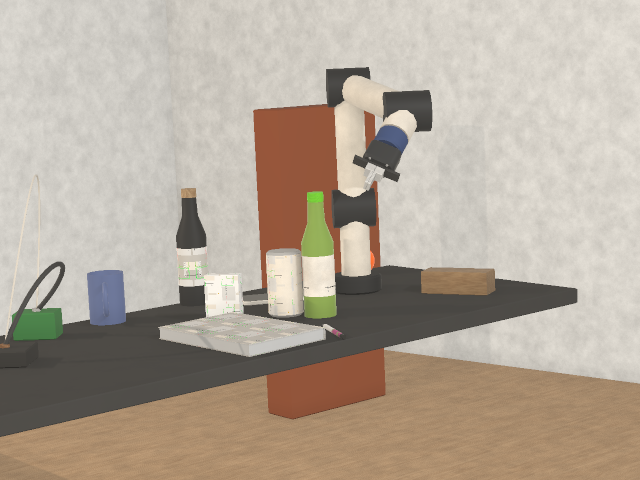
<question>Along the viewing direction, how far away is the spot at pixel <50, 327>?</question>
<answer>2.52 m</answer>
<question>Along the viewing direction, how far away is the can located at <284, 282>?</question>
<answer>2.62 m</answer>
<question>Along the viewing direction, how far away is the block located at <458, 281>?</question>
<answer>2.78 m</answer>
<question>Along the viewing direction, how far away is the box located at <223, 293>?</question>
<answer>2.60 m</answer>
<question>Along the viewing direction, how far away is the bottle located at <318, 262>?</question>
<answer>2.59 m</answer>
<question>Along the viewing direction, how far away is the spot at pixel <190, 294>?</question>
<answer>2.79 m</answer>
